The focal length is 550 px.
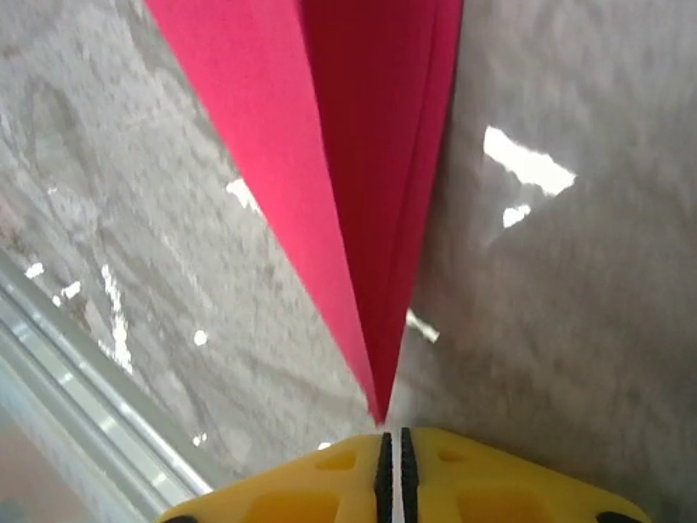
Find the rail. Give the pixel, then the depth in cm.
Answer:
(38, 331), 22.1 cm

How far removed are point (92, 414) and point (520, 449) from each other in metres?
0.188

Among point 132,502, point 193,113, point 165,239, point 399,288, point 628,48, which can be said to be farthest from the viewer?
point 132,502

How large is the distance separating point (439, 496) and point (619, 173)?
0.144 feet

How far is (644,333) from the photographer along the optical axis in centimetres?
6.1

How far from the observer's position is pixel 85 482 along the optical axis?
0.278m

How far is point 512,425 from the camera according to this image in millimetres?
80

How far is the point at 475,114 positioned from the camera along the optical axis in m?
0.063

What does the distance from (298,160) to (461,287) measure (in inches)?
1.15

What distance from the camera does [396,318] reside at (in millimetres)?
73

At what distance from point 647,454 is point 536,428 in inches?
0.59

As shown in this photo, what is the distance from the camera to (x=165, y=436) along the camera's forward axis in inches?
6.98

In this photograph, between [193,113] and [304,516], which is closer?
[304,516]

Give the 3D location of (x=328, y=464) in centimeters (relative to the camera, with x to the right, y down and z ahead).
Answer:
(-0.3, 2.9, 7.9)

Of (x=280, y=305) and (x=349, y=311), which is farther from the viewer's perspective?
(x=280, y=305)

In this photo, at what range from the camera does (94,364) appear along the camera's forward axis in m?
0.193

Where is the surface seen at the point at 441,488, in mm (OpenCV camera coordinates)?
(12, 29, 70)

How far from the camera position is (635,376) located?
0.064 meters

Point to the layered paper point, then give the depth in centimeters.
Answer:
(361, 79), 5.4 centimeters
